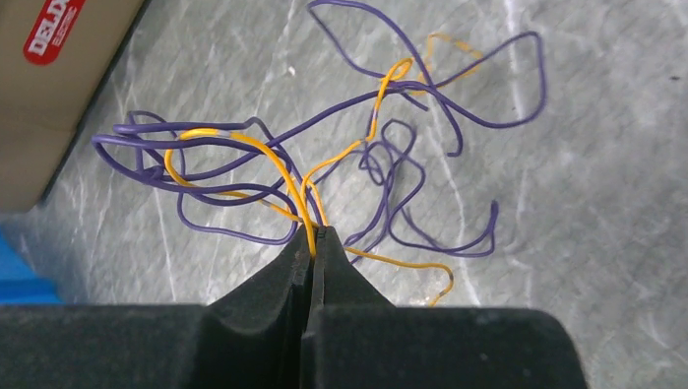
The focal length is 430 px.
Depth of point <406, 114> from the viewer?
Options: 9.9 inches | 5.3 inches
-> 9.9 inches
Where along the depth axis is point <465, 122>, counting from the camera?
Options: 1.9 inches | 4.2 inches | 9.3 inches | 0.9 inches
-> 9.3 inches
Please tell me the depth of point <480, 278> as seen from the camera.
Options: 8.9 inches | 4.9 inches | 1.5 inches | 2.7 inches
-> 8.9 inches
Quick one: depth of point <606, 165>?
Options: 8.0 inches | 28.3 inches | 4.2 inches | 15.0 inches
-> 8.0 inches
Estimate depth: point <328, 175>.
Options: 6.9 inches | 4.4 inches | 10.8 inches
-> 10.8 inches
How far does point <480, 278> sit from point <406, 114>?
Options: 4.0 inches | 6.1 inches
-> 4.0 inches
